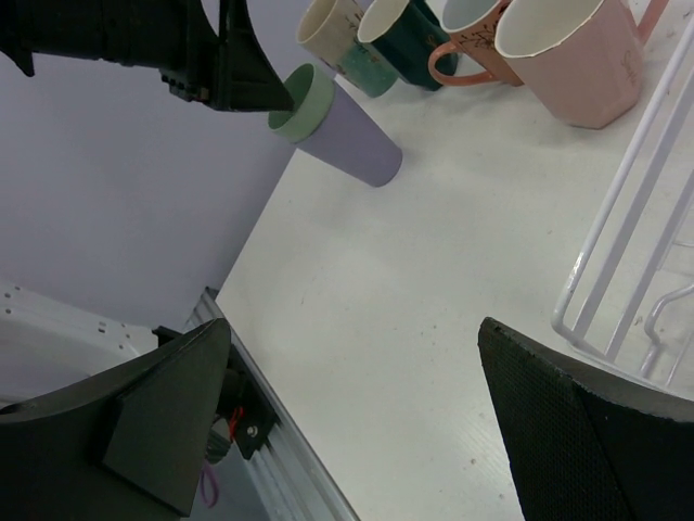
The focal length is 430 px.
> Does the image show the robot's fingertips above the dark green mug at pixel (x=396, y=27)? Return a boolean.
false
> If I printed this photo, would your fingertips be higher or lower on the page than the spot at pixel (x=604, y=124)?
lower
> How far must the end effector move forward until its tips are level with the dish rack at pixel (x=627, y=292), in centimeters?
9.7 cm
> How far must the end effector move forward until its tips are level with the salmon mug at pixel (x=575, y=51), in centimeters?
21.5 cm
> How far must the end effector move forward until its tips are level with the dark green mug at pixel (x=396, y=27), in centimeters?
41.8 cm
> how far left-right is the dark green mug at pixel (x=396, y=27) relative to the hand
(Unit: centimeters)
right by 4.5 cm
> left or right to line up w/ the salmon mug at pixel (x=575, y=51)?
right
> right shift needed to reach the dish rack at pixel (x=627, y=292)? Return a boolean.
true
